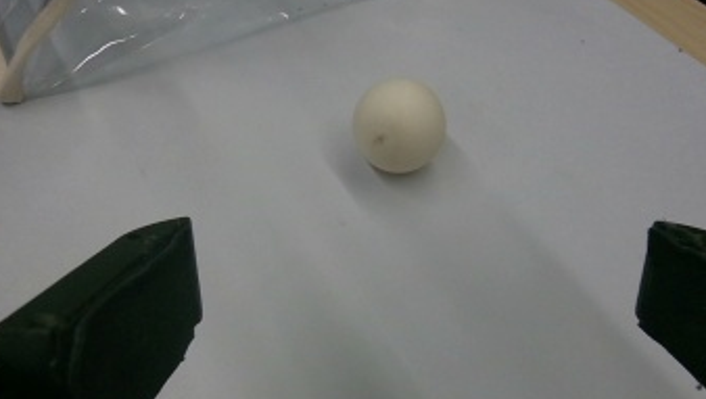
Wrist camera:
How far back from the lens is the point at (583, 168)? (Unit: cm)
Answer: 21
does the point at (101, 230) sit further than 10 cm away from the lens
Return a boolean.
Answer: true
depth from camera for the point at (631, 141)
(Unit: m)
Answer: 0.22
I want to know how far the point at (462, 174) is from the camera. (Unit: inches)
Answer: 8
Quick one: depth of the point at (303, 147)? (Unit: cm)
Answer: 21
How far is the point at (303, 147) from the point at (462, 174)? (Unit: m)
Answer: 0.07
